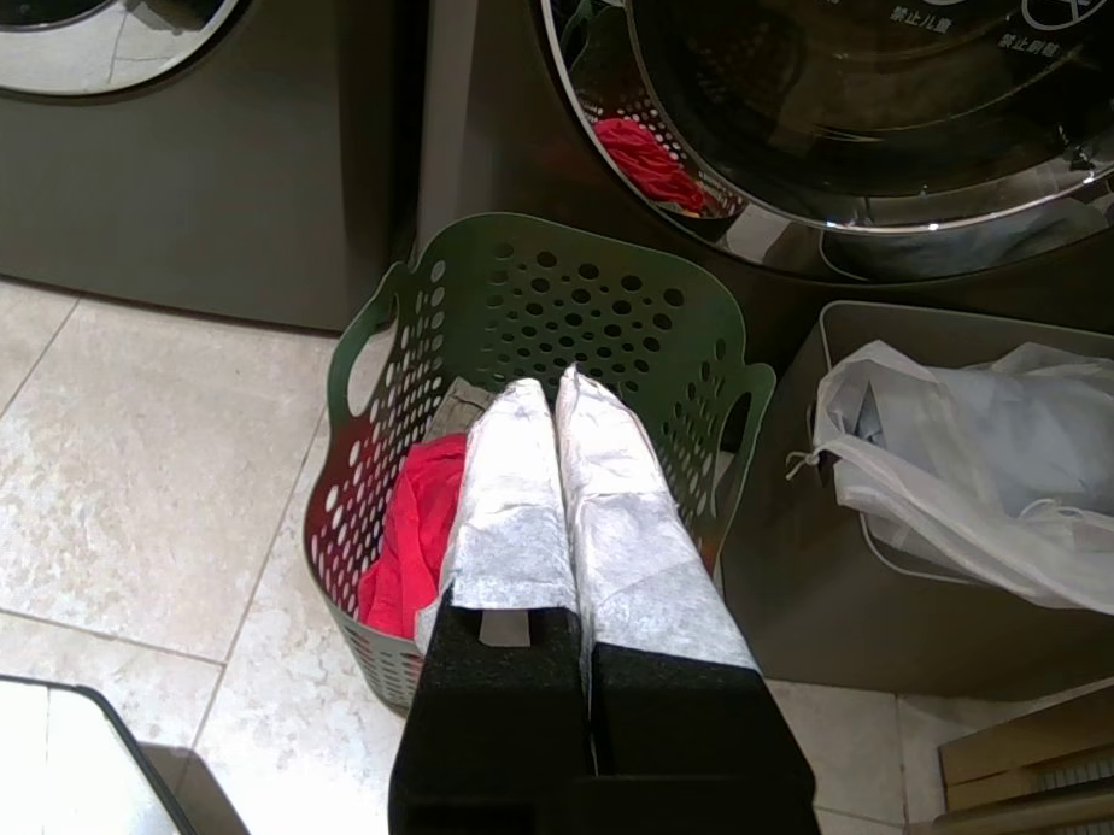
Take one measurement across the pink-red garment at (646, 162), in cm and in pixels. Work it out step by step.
Real span ≈ 10.7 cm
Edge pixels: (608, 119), (691, 213)
Apparent span = √((691 − 608)² + (213 − 119)²) = 125 px
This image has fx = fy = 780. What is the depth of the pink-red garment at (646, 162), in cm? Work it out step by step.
Distance = focal length × real span / apparent span = 780 × 10.7 / 125 = 66.8 cm
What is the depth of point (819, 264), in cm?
67.0
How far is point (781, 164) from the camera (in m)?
0.610
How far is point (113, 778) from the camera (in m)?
0.447
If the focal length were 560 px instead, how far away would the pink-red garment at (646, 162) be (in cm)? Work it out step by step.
Distance = focal length × real span / apparent span = 560 × 10.7 / 125 = 47.9 cm
